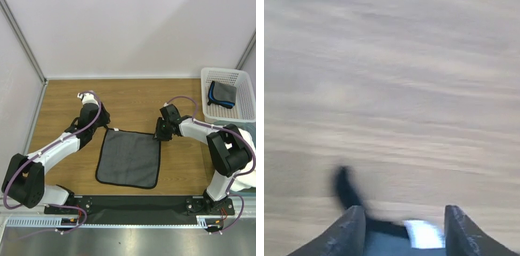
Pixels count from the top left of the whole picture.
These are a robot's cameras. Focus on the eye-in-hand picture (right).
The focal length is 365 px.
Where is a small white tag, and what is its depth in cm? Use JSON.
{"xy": [425, 235], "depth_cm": 28.5}
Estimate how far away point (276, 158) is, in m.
0.26
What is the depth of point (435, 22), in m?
0.33
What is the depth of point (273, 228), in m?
0.25
